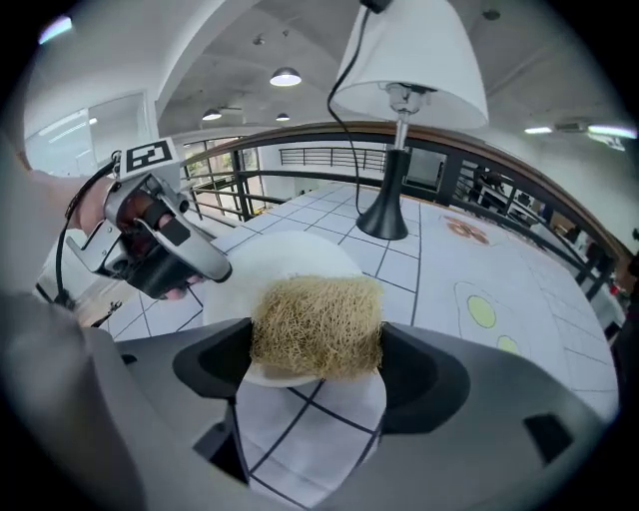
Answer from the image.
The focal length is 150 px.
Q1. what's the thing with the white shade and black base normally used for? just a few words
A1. lighting up a room or table

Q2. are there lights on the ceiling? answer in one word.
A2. yes

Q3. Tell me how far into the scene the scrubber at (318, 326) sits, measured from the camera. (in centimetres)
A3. about 7 centimetres

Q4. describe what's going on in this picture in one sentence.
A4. a gripper holds a straw-coloured fibrous scrubber over a white plate on a tile-patterned table, with another hand-held gripper on the left and a lamp behind.

